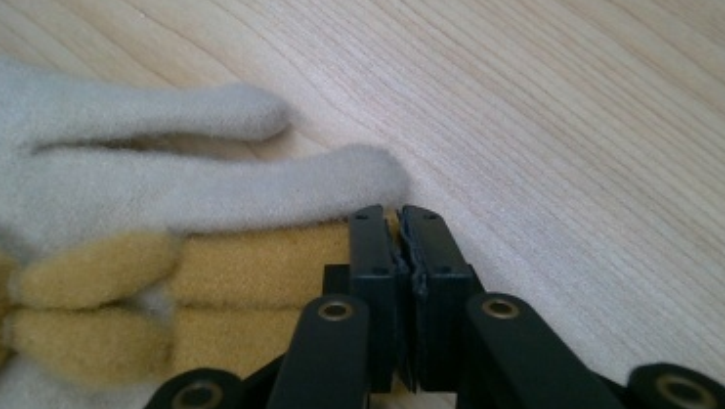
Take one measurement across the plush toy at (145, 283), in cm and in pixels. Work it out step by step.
Real span: about 3.1 cm
Edge pixels: (145, 231), (145, 378)
Span in pixels = 378 - 231 = 147 px
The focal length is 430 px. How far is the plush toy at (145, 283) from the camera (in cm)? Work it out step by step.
Depth = focal length * real span / span in pixels = 430 * 3.1 / 147 = 9.1 cm
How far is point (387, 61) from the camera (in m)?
0.136
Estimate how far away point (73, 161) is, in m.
0.103
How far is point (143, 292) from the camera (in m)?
0.096
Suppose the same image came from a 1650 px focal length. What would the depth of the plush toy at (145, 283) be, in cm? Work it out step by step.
Depth = focal length * real span / span in pixels = 1650 * 3.1 / 147 = 34.8 cm
